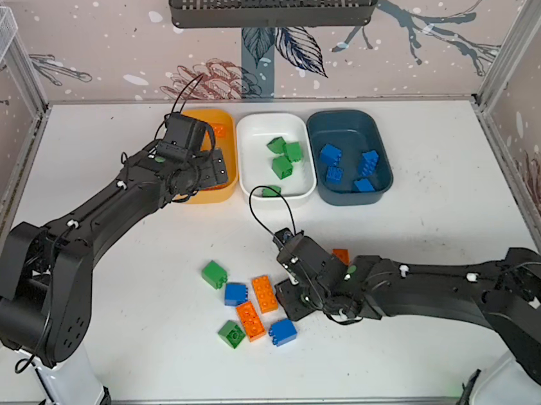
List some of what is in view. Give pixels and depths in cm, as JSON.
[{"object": "blue lego brick in pile", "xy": [232, 290], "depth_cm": 89.5}, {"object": "blue long lego brick", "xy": [369, 160], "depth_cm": 103.4}, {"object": "blue square lego brick", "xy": [331, 155], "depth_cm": 108.7}, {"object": "green lego brick", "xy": [216, 276], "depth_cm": 90.2}, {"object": "yellow plastic bin", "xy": [222, 117], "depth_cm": 112.8}, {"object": "dark teal plastic bin", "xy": [353, 167], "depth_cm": 108.6}]
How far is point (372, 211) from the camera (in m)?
1.016
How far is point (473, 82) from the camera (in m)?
1.227
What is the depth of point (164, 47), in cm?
115.6
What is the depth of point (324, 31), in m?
1.135
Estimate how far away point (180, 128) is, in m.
0.727
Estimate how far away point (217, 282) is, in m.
0.890
